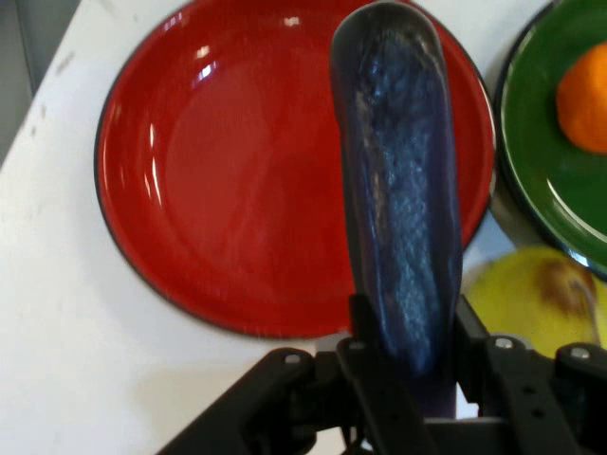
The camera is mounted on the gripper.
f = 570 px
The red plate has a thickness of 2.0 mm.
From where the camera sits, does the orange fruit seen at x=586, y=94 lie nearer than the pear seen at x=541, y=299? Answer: no
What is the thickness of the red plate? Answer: The thickness of the red plate is 2.0 mm.
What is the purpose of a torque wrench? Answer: A torque wrench is used to tighten a fastener to a specified torque.
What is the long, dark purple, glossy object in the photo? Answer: It appears to be an eggplant.
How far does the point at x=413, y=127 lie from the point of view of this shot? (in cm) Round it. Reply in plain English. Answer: I'd estimate 15 cm.
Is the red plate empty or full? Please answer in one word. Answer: Empty
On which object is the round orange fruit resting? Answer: On the green plate
